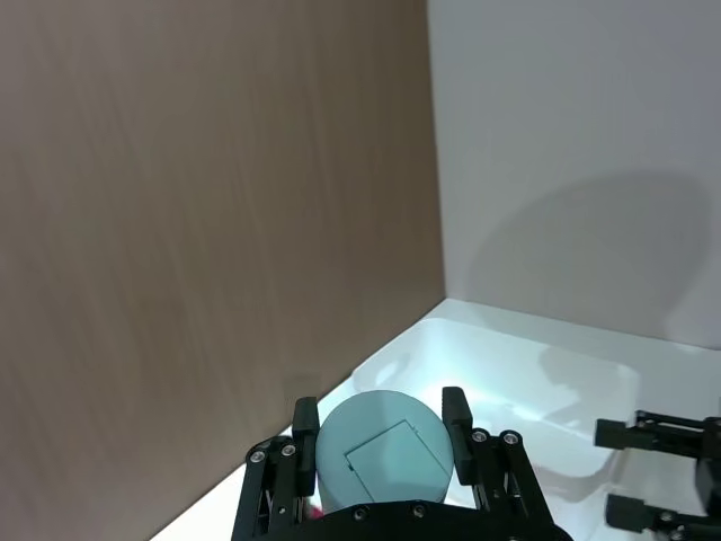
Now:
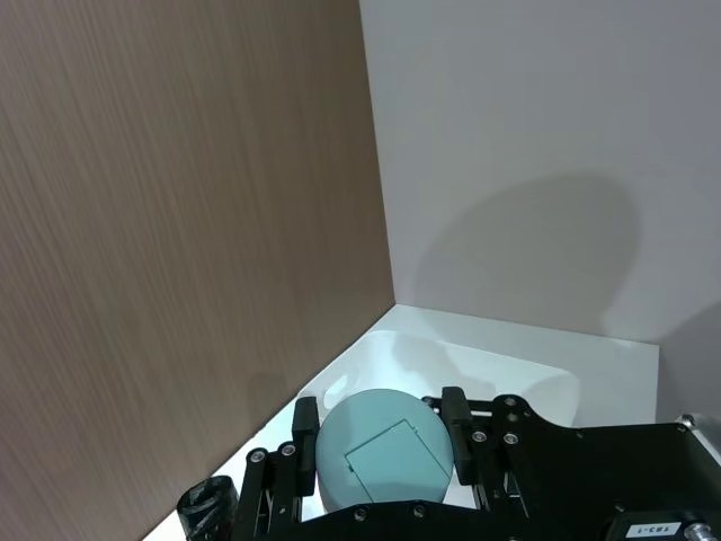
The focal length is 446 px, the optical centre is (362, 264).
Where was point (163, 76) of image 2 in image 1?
[246, 63]
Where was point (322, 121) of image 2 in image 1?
[387, 112]
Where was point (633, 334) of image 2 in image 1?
[698, 340]
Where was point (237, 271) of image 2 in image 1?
[300, 251]
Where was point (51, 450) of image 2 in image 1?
[133, 400]
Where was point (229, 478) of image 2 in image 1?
hidden
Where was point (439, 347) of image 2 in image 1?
[493, 337]
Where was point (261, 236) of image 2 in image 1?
[325, 220]
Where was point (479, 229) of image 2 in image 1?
[537, 225]
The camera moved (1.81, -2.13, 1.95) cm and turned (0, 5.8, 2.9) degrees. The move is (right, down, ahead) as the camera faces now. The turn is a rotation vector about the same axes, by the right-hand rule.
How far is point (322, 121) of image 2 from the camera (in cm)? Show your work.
In image 1: (387, 112)
Lens distortion: small
Corrected for the turn = (387, 112) rotated by (0, -5.8, -2.9) degrees = (334, 112)
Parallax in x = 334 − 322 = 12 px
Pixels from centre = 334 − 362 = -28 px
Depth = (focal length × move right − pixels from centre × move ahead) ÷ parallax = (446 × 1.81 − (-28) × 1.95) ÷ 12 = (807.26 − (-54.6)) ÷ 12 = 861.86 ÷ 12 = 71.8 cm
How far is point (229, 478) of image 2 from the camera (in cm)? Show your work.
In image 1: hidden, so can't triangulate
Depth by eye ≈ 38.1 cm
